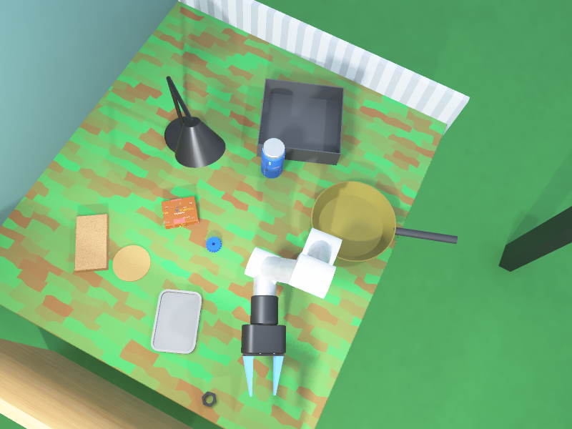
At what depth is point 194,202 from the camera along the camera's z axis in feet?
4.398

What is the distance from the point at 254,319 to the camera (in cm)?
108.9

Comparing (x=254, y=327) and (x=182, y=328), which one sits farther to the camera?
(x=182, y=328)

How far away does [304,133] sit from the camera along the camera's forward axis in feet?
4.836

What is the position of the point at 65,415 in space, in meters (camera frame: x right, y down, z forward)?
(-0.477, 0.434, 1.038)

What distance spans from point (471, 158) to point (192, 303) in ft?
6.071

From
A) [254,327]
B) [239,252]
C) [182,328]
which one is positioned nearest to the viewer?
[254,327]

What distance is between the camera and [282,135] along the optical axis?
4.809 feet

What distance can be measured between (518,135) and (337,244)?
6.397 feet

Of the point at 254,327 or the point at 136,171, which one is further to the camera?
the point at 136,171

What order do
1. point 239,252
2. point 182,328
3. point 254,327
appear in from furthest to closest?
point 239,252, point 182,328, point 254,327

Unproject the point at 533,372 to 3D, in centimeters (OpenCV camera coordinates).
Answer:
(111.9, 71.5, 216.7)

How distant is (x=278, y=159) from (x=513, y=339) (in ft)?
5.188

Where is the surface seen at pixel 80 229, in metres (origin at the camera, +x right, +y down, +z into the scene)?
(-0.554, 0.041, 1.293)

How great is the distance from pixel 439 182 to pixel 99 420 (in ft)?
6.308

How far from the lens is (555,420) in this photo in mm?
2101

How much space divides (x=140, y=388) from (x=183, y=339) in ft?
3.149

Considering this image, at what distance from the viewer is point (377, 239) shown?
4.485 feet

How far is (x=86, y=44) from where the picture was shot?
128.6 centimetres

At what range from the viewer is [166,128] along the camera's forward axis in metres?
1.429

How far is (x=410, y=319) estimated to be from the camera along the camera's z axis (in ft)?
7.259

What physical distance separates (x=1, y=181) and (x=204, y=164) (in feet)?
1.735
